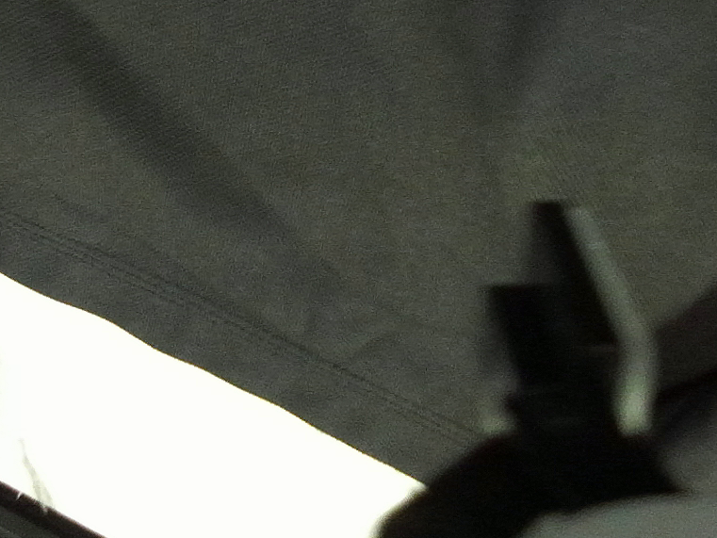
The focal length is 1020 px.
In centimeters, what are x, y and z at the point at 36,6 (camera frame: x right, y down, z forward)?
(-6.6, -5.4, 20.7)

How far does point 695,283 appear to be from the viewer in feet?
0.632

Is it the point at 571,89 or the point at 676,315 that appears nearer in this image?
the point at 571,89

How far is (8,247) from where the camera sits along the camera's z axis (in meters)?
0.261

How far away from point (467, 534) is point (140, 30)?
138 mm

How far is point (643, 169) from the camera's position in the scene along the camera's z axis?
0.595 feet

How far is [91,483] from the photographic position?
13.02 inches

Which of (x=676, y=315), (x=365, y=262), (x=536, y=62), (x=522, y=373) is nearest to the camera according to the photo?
(x=522, y=373)

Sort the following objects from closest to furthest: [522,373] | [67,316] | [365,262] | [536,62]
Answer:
[522,373] → [536,62] → [365,262] → [67,316]

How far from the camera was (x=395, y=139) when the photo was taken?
198 mm

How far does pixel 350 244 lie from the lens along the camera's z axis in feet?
0.722

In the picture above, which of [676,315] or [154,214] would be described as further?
[154,214]

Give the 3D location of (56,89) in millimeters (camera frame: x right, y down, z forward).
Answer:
(-66, -39, 220)

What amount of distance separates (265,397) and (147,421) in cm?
5.0

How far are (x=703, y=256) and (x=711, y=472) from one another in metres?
0.058

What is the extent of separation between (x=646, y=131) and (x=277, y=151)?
7.4 cm

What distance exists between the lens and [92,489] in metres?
0.331

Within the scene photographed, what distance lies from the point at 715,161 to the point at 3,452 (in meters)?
0.254

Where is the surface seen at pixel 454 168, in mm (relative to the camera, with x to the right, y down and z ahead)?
(19, -19, 197)

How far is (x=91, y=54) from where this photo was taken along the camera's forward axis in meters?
0.210

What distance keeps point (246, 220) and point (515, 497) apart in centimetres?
13.3

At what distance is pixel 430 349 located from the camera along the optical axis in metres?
0.232

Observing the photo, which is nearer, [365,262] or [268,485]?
[365,262]
